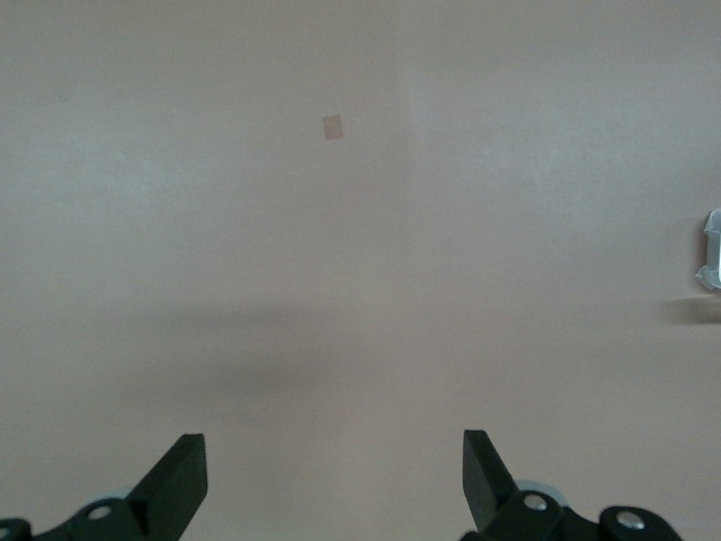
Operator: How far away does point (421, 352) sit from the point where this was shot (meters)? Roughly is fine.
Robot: 0.60 m
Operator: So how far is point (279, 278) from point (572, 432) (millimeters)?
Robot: 457 mm
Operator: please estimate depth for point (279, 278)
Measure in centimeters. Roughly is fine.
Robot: 60 cm
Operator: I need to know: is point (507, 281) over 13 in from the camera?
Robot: yes
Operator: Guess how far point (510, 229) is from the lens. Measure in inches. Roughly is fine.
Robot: 22 in
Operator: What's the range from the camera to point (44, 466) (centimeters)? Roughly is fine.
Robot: 66 cm
